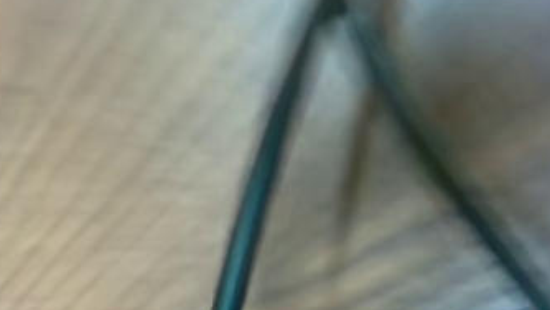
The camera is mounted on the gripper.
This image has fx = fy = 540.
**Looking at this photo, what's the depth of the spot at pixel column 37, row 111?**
15.6cm

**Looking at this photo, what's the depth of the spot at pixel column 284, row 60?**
12.9cm

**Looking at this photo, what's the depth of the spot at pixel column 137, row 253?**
15.3cm

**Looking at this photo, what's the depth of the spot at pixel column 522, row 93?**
11.5cm

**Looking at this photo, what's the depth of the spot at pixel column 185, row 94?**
13.9cm

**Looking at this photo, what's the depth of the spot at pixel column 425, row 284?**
12.8cm

